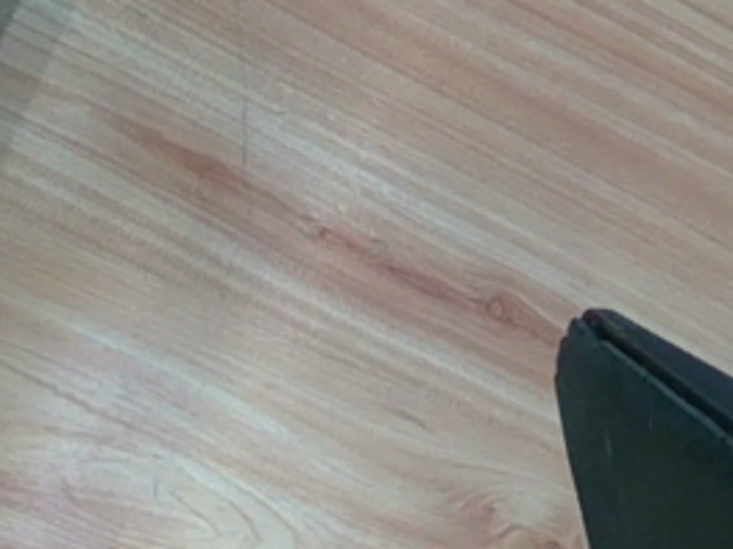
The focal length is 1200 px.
[INFO] nearest pick (the surface at x=608, y=508, the surface at x=193, y=79): the surface at x=608, y=508
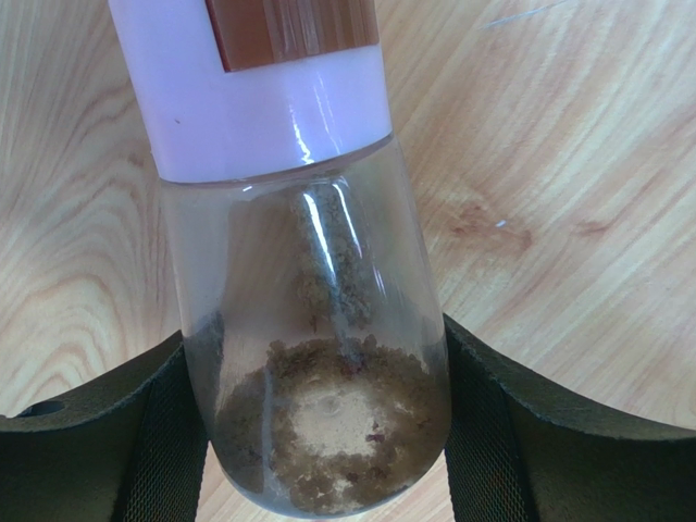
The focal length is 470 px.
[INFO] nearest pick (the surface at x=485, y=312, the surface at x=261, y=282): the surface at x=261, y=282
